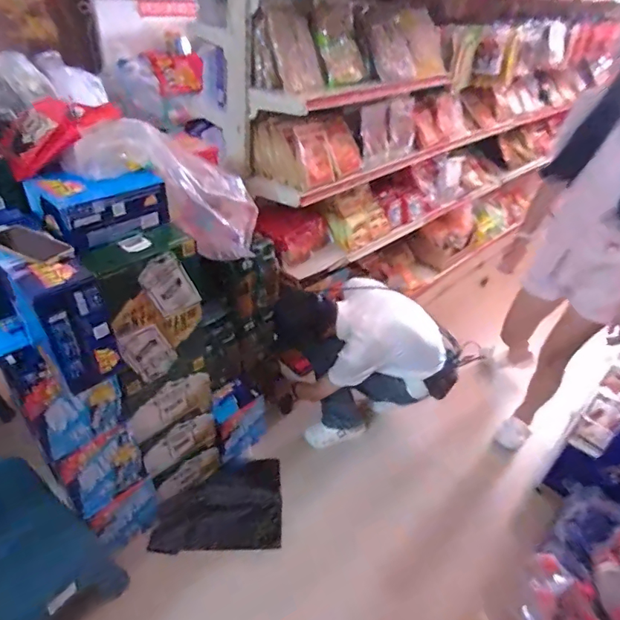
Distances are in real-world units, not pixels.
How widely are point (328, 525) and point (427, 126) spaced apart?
1.91 meters

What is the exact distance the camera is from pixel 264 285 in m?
1.67

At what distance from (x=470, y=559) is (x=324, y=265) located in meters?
1.31

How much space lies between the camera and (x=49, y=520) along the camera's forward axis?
1280mm

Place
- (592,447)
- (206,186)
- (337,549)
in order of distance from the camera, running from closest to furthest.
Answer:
(206,186)
(592,447)
(337,549)

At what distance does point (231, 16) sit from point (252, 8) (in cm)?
17.8

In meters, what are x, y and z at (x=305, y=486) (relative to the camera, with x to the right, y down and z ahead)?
(-0.021, 0.768, 1.943)

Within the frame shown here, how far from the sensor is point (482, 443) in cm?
203.4

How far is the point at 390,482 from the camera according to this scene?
6.238 ft

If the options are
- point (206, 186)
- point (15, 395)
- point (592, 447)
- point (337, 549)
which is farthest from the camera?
point (337, 549)

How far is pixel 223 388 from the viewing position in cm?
173.4

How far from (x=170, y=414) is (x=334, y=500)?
899 mm

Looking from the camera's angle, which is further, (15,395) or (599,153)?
(599,153)

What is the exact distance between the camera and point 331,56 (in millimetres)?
1687

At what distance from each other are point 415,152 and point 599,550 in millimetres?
1651

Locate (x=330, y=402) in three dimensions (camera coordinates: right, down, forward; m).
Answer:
(0.089, 0.404, 1.951)

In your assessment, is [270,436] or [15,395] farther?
[270,436]

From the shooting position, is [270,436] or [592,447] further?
[270,436]

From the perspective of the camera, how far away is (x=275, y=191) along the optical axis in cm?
174.5

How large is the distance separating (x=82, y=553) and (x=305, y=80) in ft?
5.40

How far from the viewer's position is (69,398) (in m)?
1.08

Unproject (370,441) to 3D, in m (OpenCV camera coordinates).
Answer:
(0.261, 0.564, 1.921)

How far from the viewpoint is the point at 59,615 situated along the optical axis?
1.14 meters
